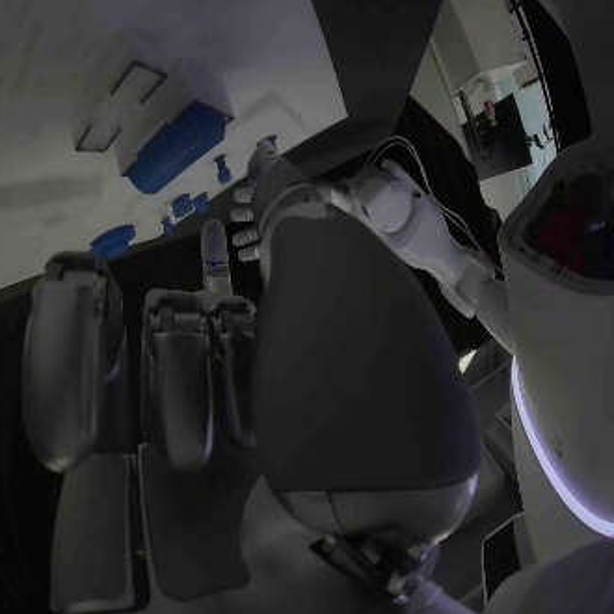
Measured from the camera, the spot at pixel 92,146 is 8.1 cm away.
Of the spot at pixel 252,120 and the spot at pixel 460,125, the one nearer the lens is the spot at pixel 252,120.
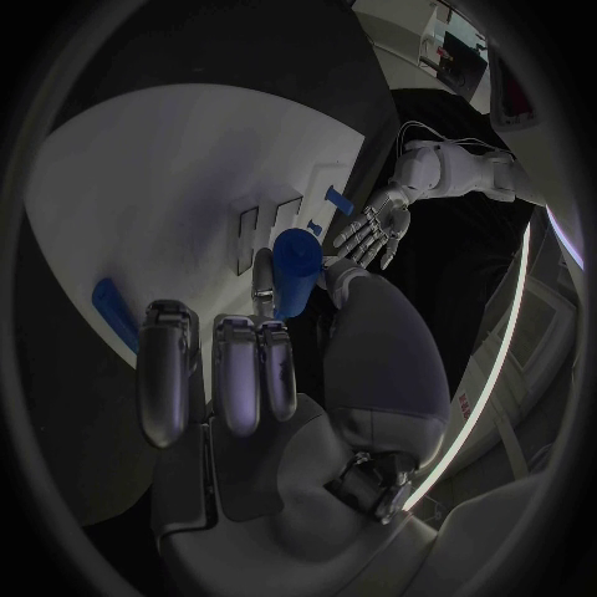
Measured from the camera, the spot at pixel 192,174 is 7.5 cm away.
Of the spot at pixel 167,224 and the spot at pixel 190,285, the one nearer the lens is the spot at pixel 167,224.
